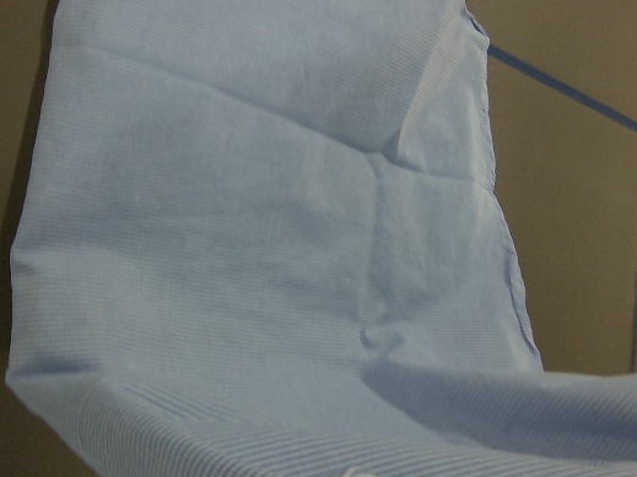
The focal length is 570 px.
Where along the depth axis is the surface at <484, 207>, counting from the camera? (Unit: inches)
16.1
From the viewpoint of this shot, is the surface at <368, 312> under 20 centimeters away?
Nope
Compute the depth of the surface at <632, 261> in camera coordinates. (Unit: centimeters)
52.5
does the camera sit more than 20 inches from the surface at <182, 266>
Nope
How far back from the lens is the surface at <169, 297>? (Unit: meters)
0.272
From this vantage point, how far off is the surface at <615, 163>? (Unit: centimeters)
52.6
